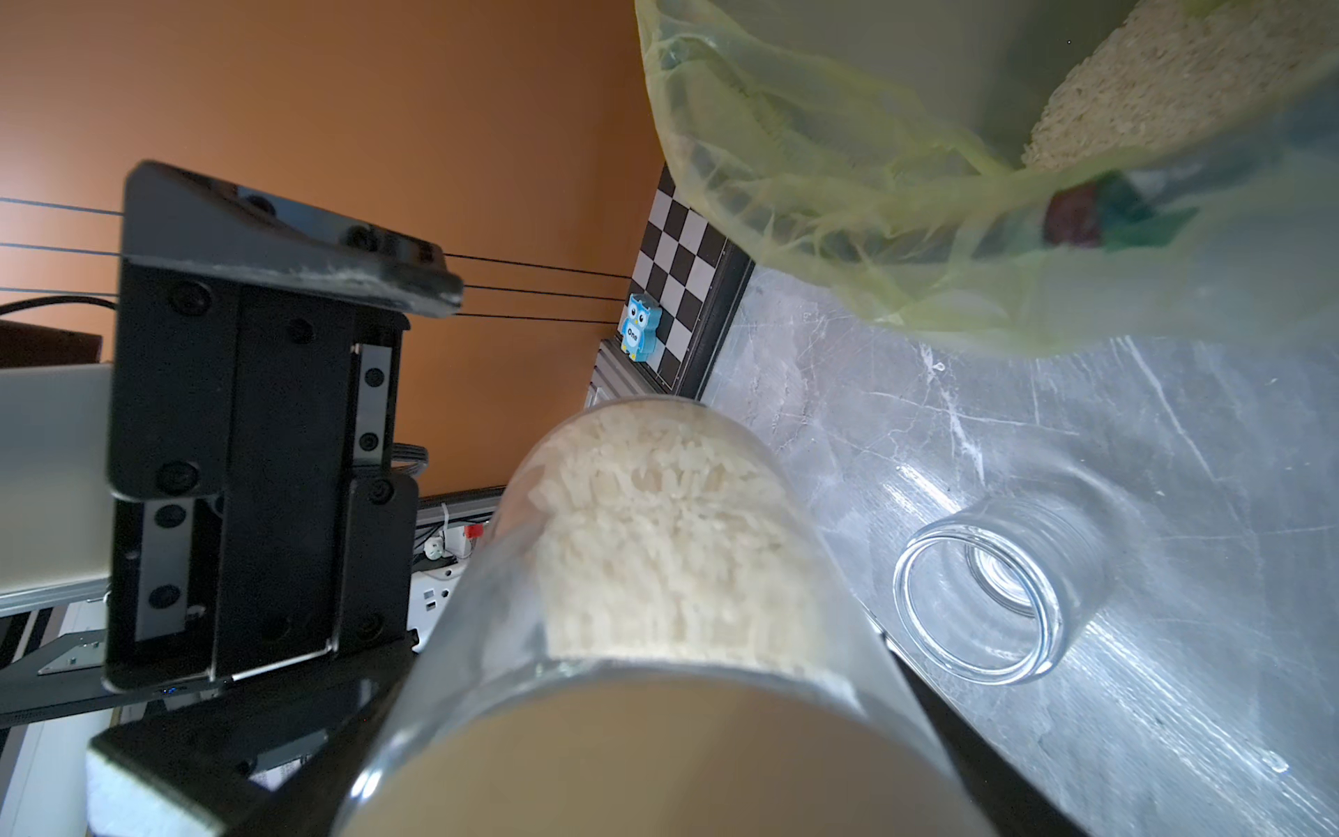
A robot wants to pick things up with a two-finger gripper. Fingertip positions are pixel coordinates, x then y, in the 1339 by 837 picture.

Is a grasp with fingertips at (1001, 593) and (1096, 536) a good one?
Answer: Yes

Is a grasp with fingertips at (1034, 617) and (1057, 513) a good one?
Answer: No

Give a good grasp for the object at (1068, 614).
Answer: [[983, 569], [1126, 582]]

